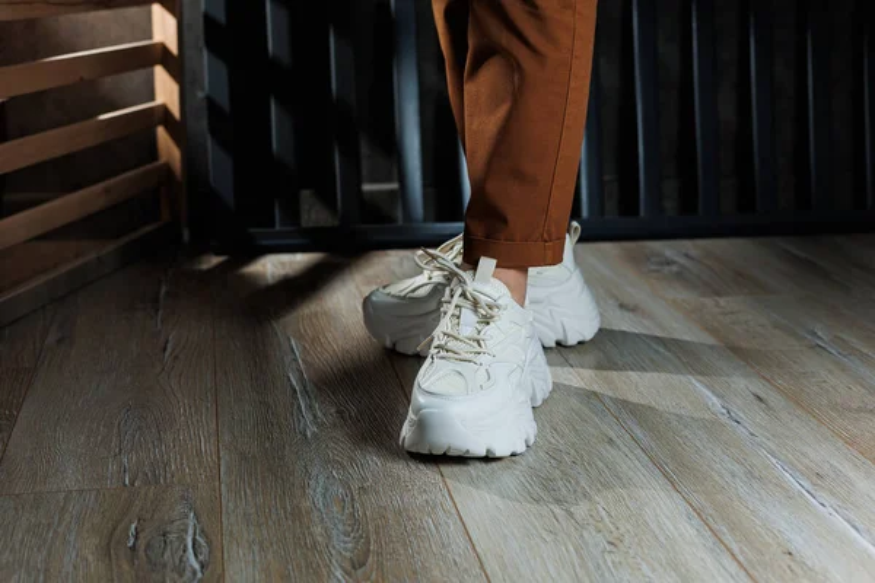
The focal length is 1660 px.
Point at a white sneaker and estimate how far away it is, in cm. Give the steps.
Location: (426, 290)
Opposite edges: (362, 308), (589, 296)
Span in pixels = √((589 − 362)² + (308 − 296)²) = 227 px
Actual span ≈ 26.1 cm
Depth = focal length × actual span ÷ span in pixels = 1660 × 26.1 ÷ 227 = 190.9 cm
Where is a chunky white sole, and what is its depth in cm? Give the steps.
Location: (483, 420)
Opposite edges: (409, 451), (551, 388)
Span in pixels = √((551 − 409)² + (451 − 388)²) = 155 px
Actual span ≈ 14.9 cm
Depth = focal length × actual span ÷ span in pixels = 1660 × 14.9 ÷ 155 = 159.6 cm
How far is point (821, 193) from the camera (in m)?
2.533
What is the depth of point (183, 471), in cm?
158.2
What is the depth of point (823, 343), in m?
1.928
